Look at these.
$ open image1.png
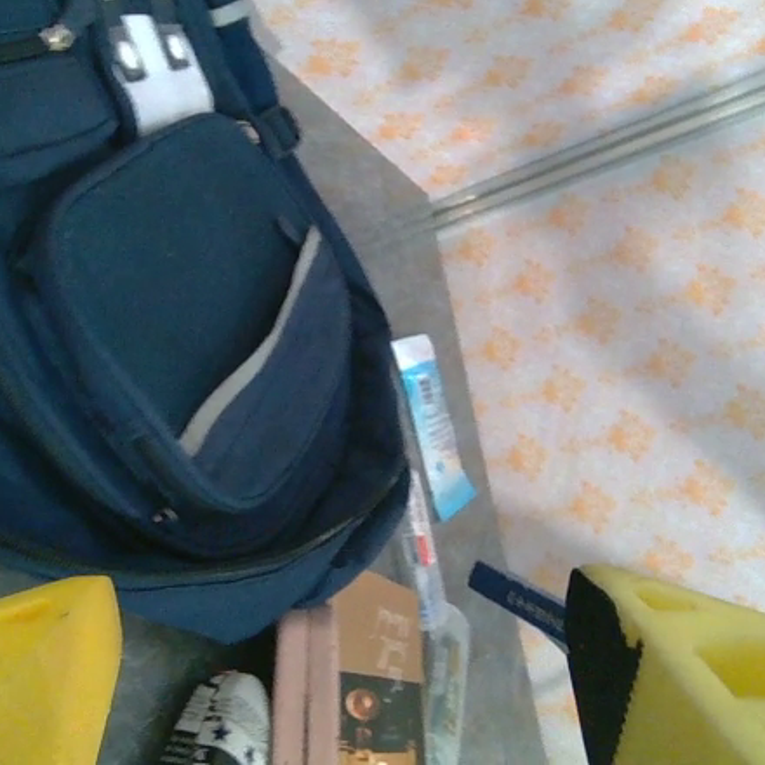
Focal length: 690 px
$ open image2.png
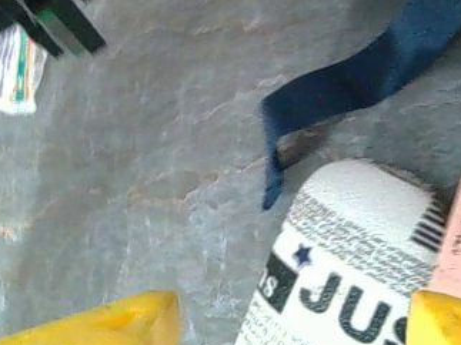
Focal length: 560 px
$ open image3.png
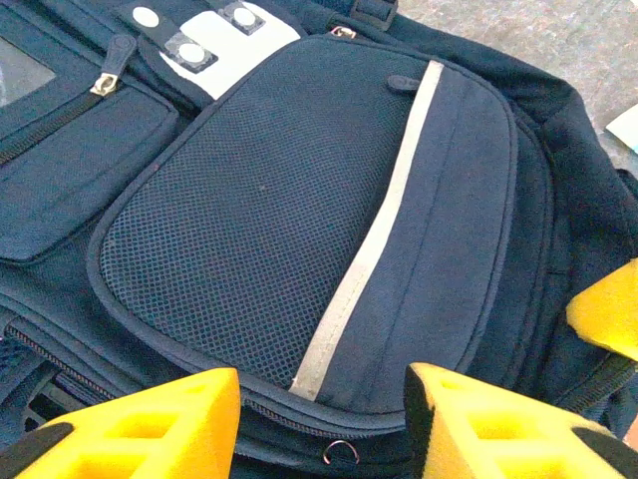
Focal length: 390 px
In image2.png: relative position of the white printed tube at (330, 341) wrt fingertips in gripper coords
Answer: Roughly 0.012 meters to the right, 0.078 meters down and 0.063 meters forward.
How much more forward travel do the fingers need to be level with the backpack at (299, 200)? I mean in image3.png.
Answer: Looks like 0.103 meters.
